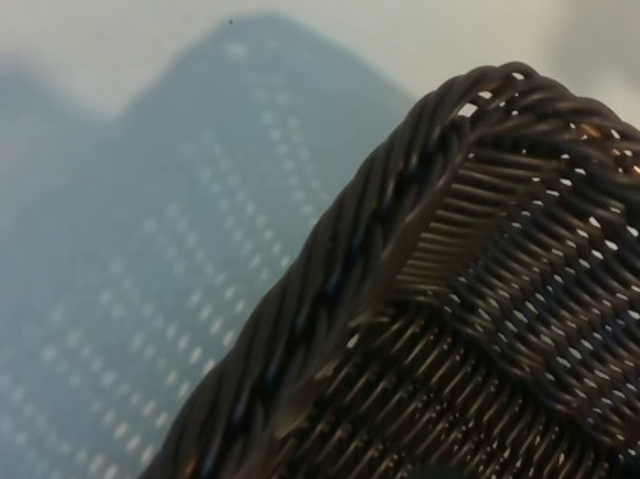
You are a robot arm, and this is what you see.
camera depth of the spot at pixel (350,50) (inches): 6
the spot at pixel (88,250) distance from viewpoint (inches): 5
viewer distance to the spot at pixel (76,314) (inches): 5
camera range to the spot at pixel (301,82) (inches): 6
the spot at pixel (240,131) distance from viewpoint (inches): 6
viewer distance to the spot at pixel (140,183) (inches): 5
